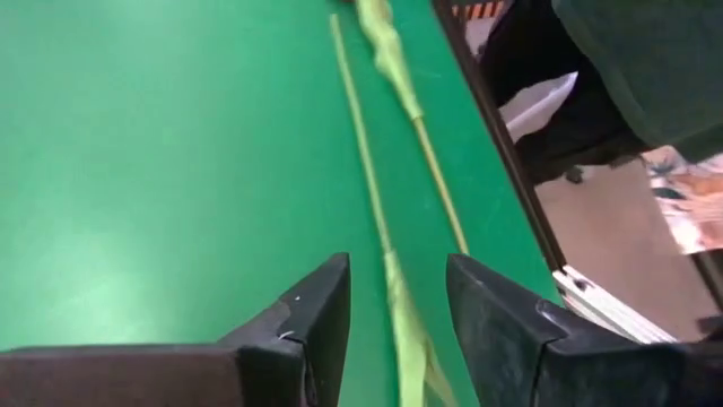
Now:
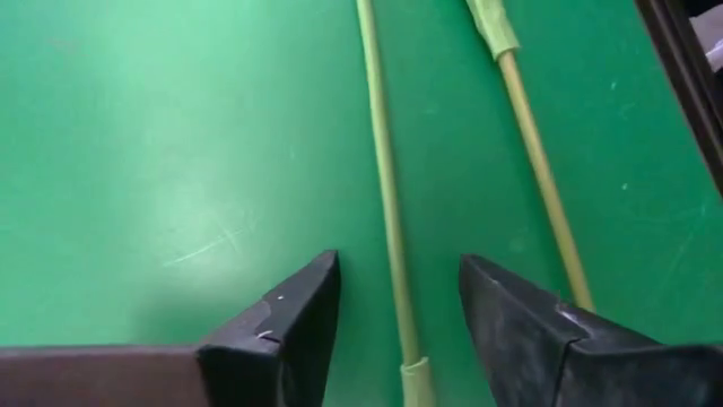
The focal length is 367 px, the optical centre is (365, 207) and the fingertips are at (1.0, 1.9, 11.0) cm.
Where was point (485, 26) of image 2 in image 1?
[406, 102]
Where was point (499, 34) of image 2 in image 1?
[414, 108]
